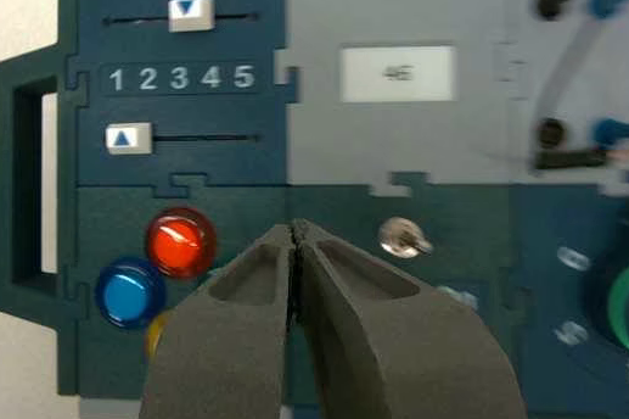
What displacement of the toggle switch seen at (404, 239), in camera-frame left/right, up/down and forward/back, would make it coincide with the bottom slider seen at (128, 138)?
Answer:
12.1 centimeters left, 4.4 centimeters up, 0.2 centimeters forward
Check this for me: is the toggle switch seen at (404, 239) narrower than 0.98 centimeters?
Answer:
no
